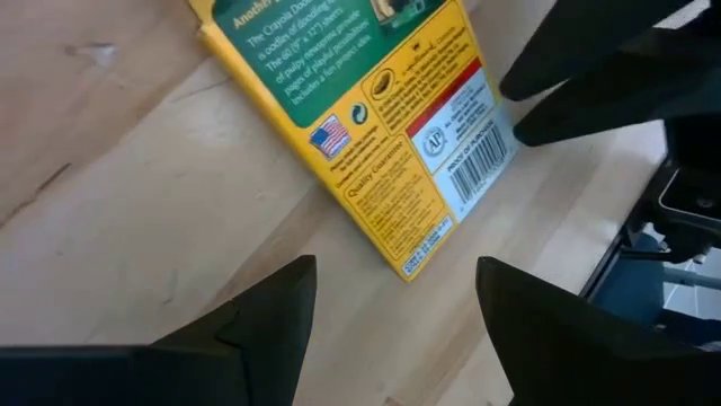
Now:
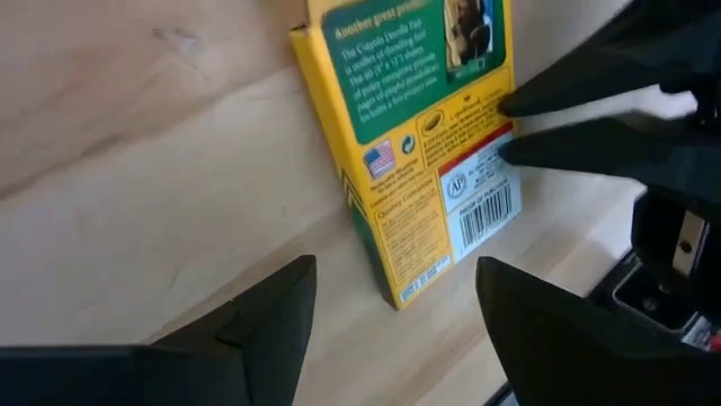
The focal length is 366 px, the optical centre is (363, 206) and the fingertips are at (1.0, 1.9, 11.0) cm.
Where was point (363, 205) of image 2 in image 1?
[329, 187]
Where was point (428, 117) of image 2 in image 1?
[375, 80]
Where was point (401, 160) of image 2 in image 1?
[357, 132]
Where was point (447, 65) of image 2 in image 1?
[378, 18]
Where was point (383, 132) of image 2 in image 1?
[325, 109]
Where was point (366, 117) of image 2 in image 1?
[299, 99]
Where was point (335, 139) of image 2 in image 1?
[276, 127]
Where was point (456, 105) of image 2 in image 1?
[405, 58]
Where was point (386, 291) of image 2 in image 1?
[390, 265]
